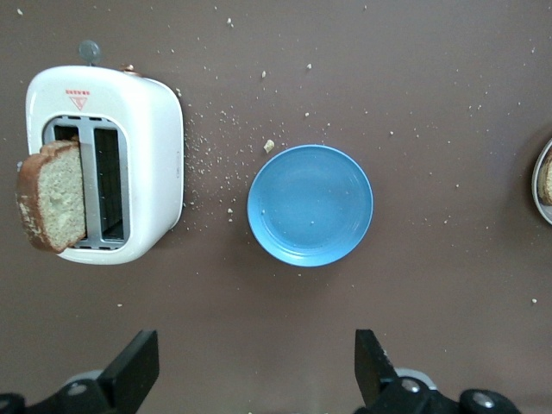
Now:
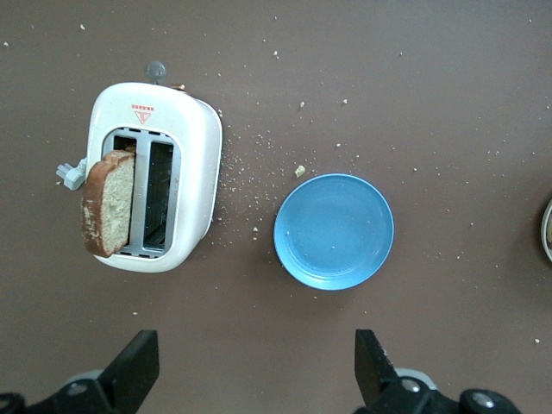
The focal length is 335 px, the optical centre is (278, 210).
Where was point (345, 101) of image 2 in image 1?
[309, 66]
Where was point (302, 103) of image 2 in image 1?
[263, 73]
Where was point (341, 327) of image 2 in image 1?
[330, 302]
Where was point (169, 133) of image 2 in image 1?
[110, 117]
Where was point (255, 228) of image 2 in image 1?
[230, 210]
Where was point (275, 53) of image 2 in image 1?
[229, 20]
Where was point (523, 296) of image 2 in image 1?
[518, 256]
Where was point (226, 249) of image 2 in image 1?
[202, 234]
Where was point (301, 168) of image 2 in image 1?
[270, 143]
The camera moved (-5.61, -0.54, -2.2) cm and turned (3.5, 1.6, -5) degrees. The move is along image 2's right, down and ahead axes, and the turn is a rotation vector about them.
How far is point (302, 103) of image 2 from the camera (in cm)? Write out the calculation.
Same point in image 1: (263, 73)
Lens distortion: small
Without the rotation = (263, 73) rotated by (-3.5, -1.6, 5) degrees = (265, 95)
Shift in x = 265 − 302 = -37 px
Pixels from centre = 265 − 278 = -13 px
Depth = (focal length × move right − pixels from centre × move ahead) / shift = (335 × (-5.61) − (-13) × (-2.2)) / (-37) = (-1879.35 − 28.6) / (-37) = -1907.95 / (-37) = 51.6 cm
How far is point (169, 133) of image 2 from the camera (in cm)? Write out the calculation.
Same point in image 1: (110, 117)
Lens distortion: small
Without the rotation = (110, 117) rotated by (-3.5, -1.6, 5) degrees = (109, 123)
Shift in x = 109 − 169 = -60 px
Pixels from centre = 109 − 278 = -169 px
Depth = (focal length × move right − pixels from centre × move ahead) / shift = (335 × (-5.61) − (-169) × (-2.2)) / (-60) = (-1879.35 − 371.8) / (-60) = -2251.15 / (-60) = 37.5 cm
